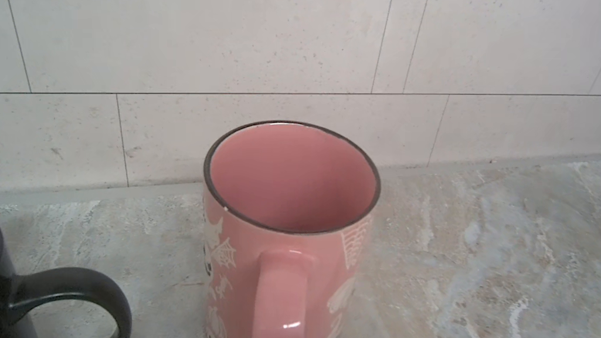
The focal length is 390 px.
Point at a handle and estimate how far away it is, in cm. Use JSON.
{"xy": [283, 267], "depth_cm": 15.1}
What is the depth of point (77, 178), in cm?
34.5
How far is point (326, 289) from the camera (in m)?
0.172
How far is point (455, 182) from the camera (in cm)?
41.6
